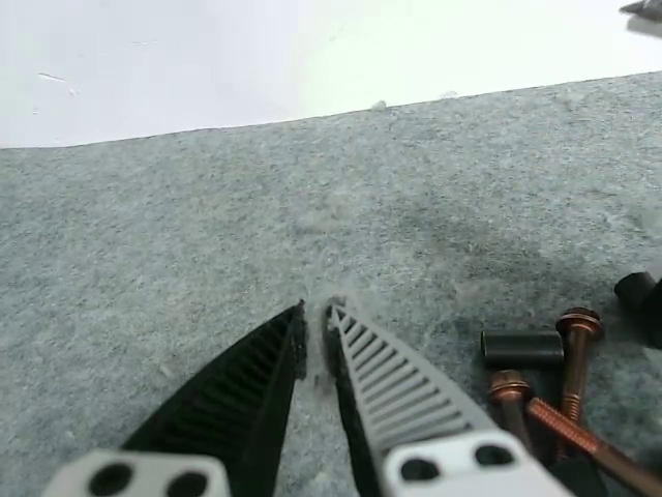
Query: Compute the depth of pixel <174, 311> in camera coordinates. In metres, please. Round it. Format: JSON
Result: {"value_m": 0.29}
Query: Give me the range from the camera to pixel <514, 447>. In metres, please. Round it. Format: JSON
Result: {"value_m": 0.07}
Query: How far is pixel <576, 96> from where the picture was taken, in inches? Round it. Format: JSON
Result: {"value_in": 16}
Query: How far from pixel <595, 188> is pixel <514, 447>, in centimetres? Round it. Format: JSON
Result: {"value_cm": 28}
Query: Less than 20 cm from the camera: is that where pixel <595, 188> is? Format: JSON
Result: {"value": false}
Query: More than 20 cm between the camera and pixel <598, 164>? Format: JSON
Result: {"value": true}
